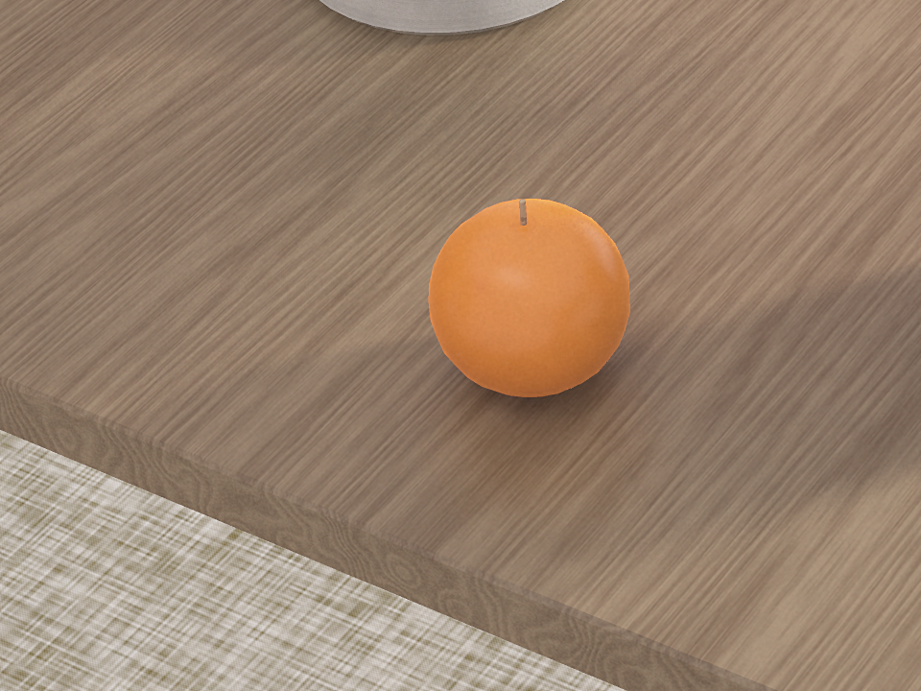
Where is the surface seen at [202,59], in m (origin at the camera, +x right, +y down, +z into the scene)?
(-0.112, -0.125, 1.341)

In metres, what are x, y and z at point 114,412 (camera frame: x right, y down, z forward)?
(-0.130, 0.025, 1.158)

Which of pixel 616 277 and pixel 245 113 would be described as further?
pixel 245 113

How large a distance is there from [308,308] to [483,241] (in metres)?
0.111

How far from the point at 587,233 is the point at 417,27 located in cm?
24.8

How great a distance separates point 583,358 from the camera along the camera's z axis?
111.5 cm

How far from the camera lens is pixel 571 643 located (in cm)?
106.7

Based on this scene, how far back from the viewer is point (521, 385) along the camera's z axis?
1119mm

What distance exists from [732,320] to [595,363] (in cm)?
7.7

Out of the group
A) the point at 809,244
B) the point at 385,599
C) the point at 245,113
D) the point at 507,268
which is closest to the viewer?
the point at 507,268

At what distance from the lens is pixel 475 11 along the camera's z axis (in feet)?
4.366

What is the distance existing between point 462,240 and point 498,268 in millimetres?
23

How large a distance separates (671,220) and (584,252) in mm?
123

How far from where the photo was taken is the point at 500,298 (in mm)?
1103

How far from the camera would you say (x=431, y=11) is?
1.330m

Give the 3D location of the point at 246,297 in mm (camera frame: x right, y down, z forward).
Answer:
(-84, -19, 1207)

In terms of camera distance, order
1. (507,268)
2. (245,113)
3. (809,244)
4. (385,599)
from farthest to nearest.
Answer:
(385,599) > (245,113) > (809,244) > (507,268)

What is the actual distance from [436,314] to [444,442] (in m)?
0.048

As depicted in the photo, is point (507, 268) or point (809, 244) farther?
point (809, 244)

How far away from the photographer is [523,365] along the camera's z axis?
3.643ft

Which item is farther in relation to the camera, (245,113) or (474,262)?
(245,113)

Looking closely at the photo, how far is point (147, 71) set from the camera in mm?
1337

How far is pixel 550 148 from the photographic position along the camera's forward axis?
1270 millimetres
